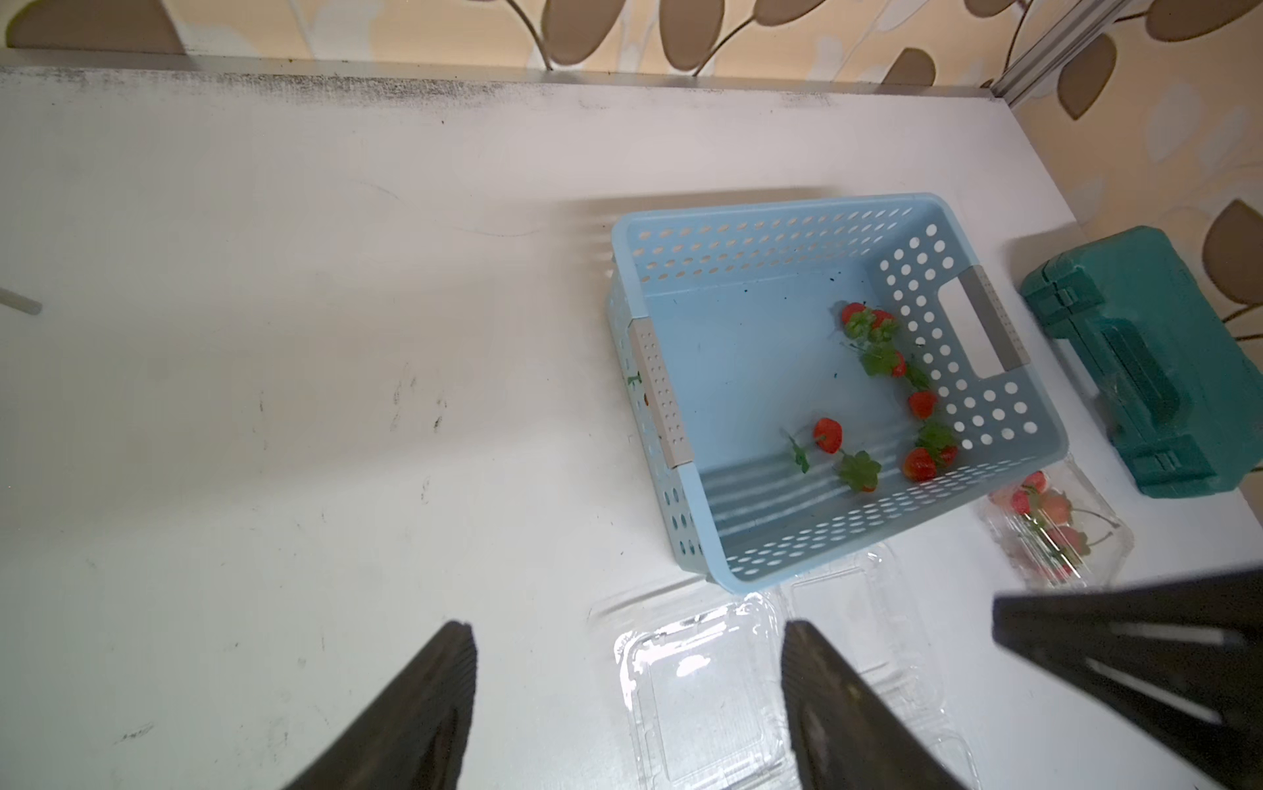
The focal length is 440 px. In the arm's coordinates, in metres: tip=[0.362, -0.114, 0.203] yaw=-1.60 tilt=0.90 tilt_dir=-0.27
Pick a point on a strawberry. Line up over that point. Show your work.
Strawberry: at (826, 434)
Going straight down, the gripper lands at: (540, 609)
Error right in the picture ≈ 0.209 m
Error up in the picture ≈ 0.111 m
Picture right, in the arm's axes = (cos(yaw), sin(yaw)) = (cos(-1.60), sin(-1.60)) = (-0.029, -1.000)
Picture up, in the arm's axes = (-sin(yaw), cos(yaw)) = (1.000, -0.029)
Move = error right × picture right + error up × picture up = 0.209 × (-0.029, -1.000) + 0.111 × (1.000, -0.029) = (0.105, -0.212) m
Goal = tip + move = (0.362, -0.114) + (0.105, -0.212) = (0.467, -0.326) m
Length of the move = √(0.105² + (-0.212)²) = 0.237 m
Lined up before moving (within 0.02 m)? 0.237 ≥ 0.02, so no
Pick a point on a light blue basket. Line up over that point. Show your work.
Light blue basket: at (730, 286)
Going straight down, the gripper lands at: (540, 609)
Error right in the picture ≈ 0.141 m
Error up in the picture ≈ 0.230 m
Picture right, in the arm's axes = (cos(yaw), sin(yaw)) = (cos(-1.60), sin(-1.60)) = (-0.029, -1.000)
Picture up, in the arm's axes = (-sin(yaw), cos(yaw)) = (1.000, -0.029)
Move = error right × picture right + error up × picture up = 0.141 × (-0.029, -1.000) + 0.230 × (1.000, -0.029) = (0.226, -0.148) m
Goal = tip + move = (0.362, -0.114) + (0.226, -0.148) = (0.588, -0.262) m
Length of the move = √(0.226² + (-0.148)²) = 0.270 m
Lined up before moving (within 0.02 m)? 0.270 ≥ 0.02, so no
